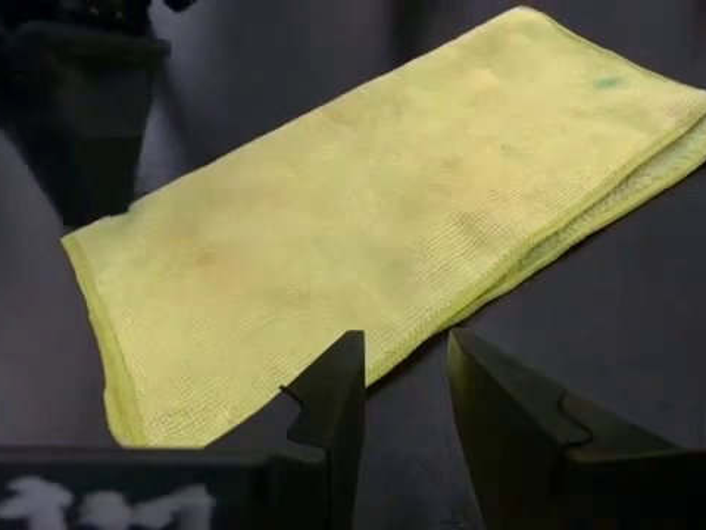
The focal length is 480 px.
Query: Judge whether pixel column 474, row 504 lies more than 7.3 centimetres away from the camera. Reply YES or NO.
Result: YES
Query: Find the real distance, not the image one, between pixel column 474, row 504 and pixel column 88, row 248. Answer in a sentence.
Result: The distance of pixel column 474, row 504 from pixel column 88, row 248 is about 21.9 centimetres.
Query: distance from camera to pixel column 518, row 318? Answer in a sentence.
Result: From where the picture was taken, pixel column 518, row 318 is about 17.9 centimetres away.
